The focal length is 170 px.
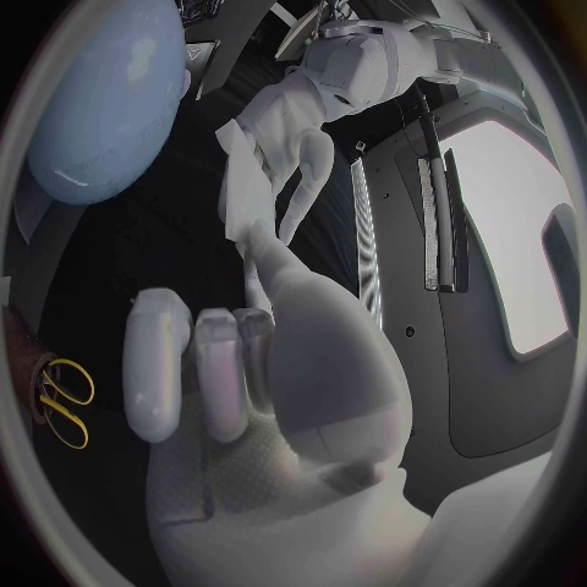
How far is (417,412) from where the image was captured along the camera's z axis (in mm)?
876

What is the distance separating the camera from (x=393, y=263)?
4.624 feet

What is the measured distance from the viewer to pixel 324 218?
4.501 feet

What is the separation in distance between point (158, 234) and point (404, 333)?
1.642 m

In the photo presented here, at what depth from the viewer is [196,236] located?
0.562 meters

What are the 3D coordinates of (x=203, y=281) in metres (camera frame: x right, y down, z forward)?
(-0.315, -0.034, 0.556)

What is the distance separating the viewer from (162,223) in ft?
1.558

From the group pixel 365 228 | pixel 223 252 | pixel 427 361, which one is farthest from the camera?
pixel 365 228

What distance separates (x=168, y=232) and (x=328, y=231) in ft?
3.944

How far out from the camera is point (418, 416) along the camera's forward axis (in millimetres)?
860

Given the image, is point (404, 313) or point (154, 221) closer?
point (154, 221)

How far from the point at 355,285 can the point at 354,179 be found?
5.234 ft

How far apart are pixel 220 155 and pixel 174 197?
0.336 m

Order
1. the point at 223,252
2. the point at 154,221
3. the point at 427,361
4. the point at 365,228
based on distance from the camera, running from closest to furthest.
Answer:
the point at 154,221
the point at 223,252
the point at 427,361
the point at 365,228

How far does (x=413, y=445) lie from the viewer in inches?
31.64

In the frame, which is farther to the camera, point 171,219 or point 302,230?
point 302,230

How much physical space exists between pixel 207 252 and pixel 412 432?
1.588 m

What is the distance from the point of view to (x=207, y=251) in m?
0.584

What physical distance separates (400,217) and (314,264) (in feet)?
3.807

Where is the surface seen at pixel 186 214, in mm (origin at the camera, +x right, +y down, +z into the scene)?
(-405, -249, 546)

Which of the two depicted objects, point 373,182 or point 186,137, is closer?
point 186,137

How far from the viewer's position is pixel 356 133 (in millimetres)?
2015

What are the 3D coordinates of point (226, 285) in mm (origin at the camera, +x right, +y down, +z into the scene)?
(-245, -25, 619)
